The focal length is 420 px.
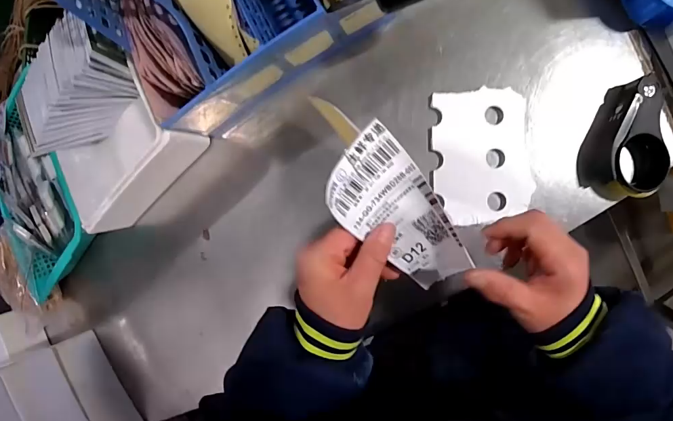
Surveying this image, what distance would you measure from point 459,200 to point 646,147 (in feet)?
0.85

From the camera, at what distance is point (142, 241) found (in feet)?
2.17

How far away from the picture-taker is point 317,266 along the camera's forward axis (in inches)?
12.59

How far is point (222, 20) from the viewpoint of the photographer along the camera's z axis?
45.2 cm

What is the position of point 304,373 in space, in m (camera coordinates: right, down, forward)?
(-0.029, 0.117, 0.289)

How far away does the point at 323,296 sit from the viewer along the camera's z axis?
31.3 cm

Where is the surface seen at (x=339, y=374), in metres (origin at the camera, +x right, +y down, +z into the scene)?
(-0.004, 0.124, 0.301)

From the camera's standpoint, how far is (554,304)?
26.2cm

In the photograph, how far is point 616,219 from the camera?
95.7 cm

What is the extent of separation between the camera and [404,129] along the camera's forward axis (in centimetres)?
53.2

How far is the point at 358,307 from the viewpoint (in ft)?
1.02

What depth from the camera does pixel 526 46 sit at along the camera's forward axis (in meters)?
0.48

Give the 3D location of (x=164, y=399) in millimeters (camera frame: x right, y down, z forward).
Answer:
(-343, 345, 675)
